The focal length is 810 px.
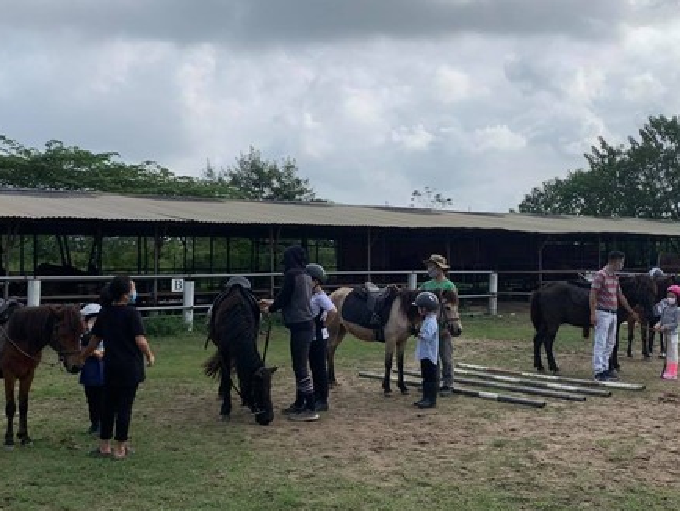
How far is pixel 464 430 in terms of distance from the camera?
7.45 meters

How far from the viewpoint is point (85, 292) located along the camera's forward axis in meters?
17.2

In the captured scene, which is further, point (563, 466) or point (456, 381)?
point (456, 381)

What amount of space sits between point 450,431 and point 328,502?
2373mm

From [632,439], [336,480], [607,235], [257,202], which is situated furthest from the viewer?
[607,235]

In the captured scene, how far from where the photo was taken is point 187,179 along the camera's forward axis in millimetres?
39072

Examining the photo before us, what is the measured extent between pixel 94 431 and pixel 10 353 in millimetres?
1024

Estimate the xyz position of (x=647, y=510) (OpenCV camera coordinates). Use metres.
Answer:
(1.97, 1.63, 5.03)

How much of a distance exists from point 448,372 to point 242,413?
246 centimetres

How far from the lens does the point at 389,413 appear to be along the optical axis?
832 centimetres

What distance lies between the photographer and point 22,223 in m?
16.1

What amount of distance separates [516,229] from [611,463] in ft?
54.6

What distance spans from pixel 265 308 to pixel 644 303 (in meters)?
6.18

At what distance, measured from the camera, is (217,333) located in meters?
7.82

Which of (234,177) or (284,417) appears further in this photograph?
(234,177)

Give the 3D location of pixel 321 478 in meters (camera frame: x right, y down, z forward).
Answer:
(-0.13, 1.62, 5.85)

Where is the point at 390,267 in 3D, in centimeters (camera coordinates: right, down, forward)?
(158, 37, 2494)

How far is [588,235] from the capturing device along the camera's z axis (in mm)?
27677

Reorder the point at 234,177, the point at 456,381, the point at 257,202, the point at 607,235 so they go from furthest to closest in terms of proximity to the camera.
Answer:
the point at 234,177 > the point at 607,235 > the point at 257,202 > the point at 456,381

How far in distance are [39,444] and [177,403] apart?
81.8 inches

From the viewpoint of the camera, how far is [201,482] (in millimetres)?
5782

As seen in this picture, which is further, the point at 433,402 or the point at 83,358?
the point at 433,402

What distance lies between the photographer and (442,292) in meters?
8.94
